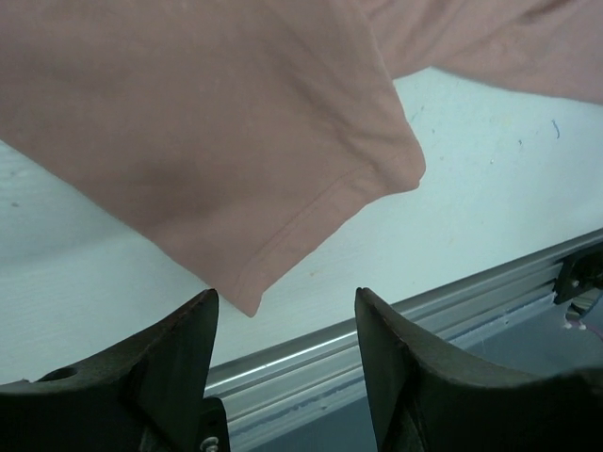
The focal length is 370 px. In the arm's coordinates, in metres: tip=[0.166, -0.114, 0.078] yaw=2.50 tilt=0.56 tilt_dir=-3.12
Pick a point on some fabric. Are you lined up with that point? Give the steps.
Fabric: at (233, 127)
Going straight down, the gripper lands at: (235, 218)
Gap right in the picture: about 0.002 m
Gap up in the picture: about 0.049 m
Picture right, in the arm's axes = (cos(yaw), sin(yaw)) = (cos(2.50), sin(2.50)) = (-0.801, 0.598)
Picture up, in the arm's axes = (-sin(yaw), cos(yaw)) = (-0.598, -0.801)
Move = gap right * picture right + gap up * picture up = 0.002 * (-0.801, 0.598) + 0.049 * (-0.598, -0.801) = (-0.031, -0.038) m
Goal = tip + move = (0.166, -0.114) + (-0.031, -0.038) = (0.135, -0.152) m
Length of the move = sqrt((-0.031)^2 + (-0.038)^2) = 0.049 m
Lined up (within 0.02 m)? 0.049 >= 0.02, so no
